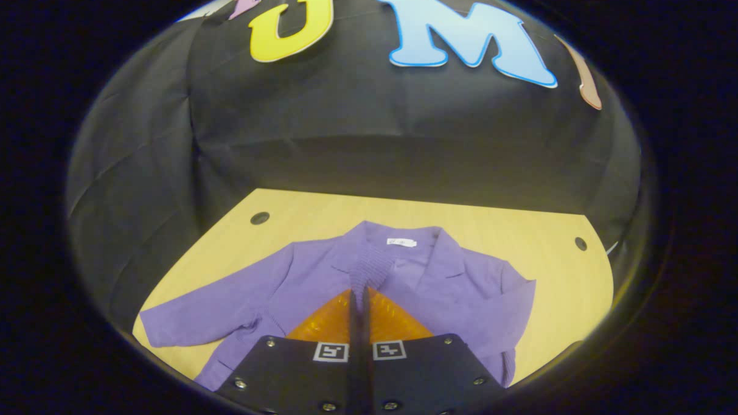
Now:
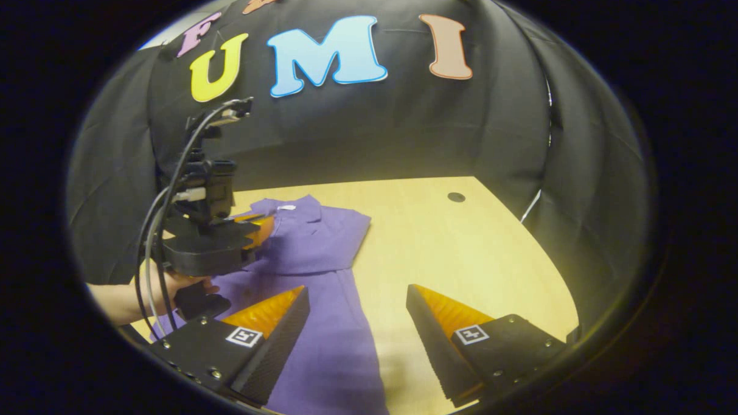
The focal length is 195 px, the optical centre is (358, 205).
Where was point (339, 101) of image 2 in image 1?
[499, 97]
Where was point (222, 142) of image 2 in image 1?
[295, 118]
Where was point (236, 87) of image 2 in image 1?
[326, 45]
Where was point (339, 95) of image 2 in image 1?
[500, 89]
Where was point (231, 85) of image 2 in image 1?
[319, 39]
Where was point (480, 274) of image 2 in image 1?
out of view
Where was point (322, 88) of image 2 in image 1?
[476, 72]
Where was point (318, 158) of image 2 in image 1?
[449, 168]
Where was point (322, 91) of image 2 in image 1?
[475, 76]
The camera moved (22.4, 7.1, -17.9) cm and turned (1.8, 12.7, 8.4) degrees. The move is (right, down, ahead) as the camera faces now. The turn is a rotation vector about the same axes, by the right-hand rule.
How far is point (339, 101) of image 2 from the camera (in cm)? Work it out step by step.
Same point in image 1: (499, 97)
Lens distortion: too large to triangulate
Estimated depth: about 48.5 cm
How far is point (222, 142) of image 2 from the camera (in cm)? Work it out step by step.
Same point in image 1: (295, 118)
Lens distortion: too large to triangulate
Estimated depth: about 56.7 cm
